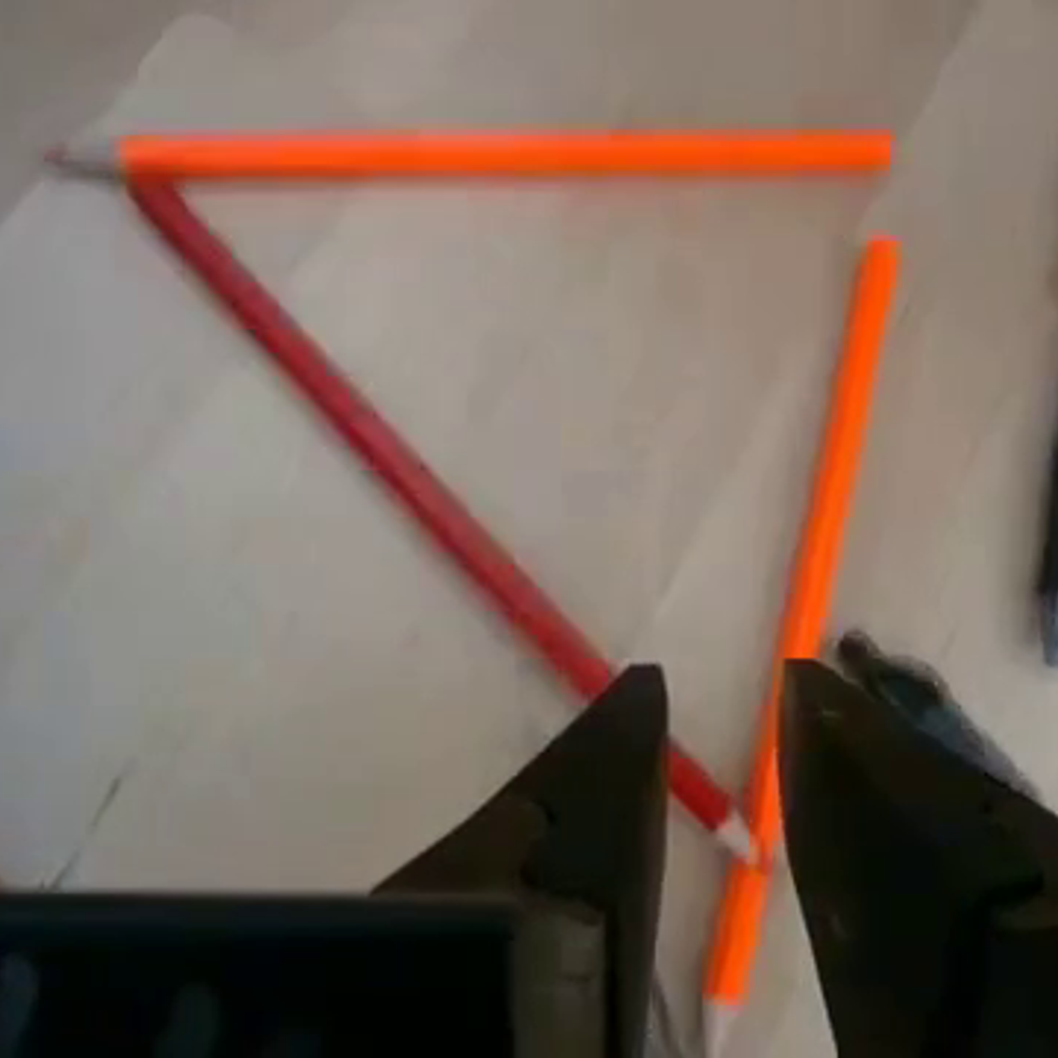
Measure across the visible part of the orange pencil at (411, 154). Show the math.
Physical span ≈ 17.2 cm
Edges: (48, 156), (891, 152)
Apparent span = sqrt((891 - 48)^2 + (156 - 152)^2) = 843 px
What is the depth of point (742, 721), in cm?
18.5
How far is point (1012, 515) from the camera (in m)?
0.209
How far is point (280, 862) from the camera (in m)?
0.159
